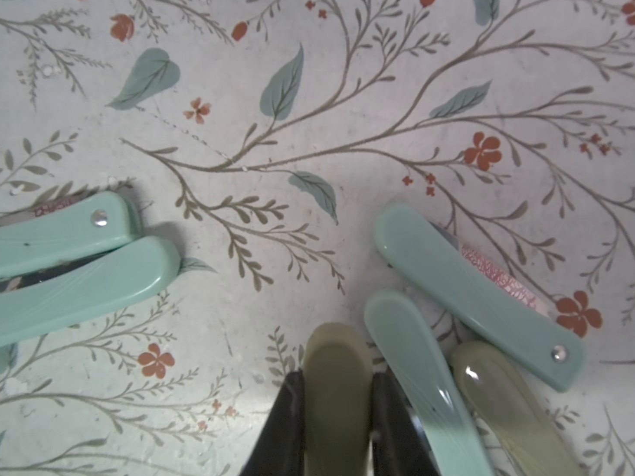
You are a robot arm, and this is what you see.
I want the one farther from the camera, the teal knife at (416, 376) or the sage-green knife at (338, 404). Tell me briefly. The teal knife, I'd say.
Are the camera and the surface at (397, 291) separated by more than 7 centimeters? Yes.
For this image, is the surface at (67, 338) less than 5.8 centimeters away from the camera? No.
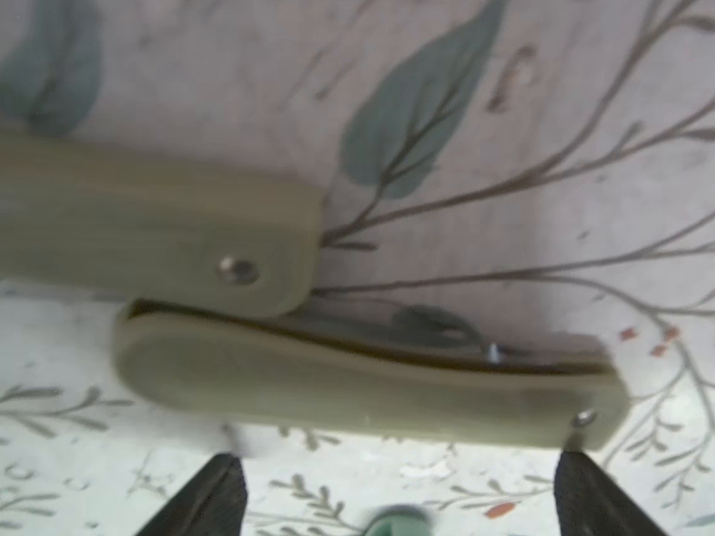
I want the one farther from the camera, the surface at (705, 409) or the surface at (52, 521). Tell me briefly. The surface at (52, 521), I'd say.
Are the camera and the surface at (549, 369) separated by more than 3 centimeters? Yes.
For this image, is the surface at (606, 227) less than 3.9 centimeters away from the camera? No.
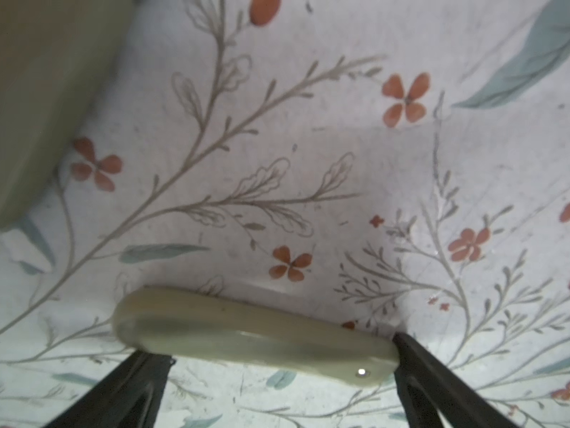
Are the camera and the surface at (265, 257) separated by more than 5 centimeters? Yes.
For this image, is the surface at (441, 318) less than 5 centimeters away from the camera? No.
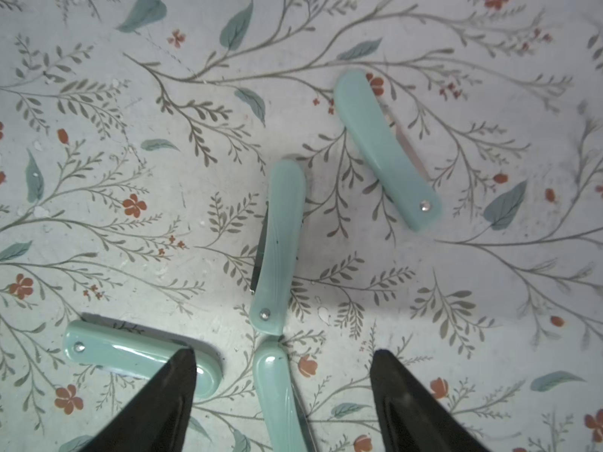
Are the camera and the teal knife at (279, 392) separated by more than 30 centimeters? No.
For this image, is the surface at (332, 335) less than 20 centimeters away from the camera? Yes.
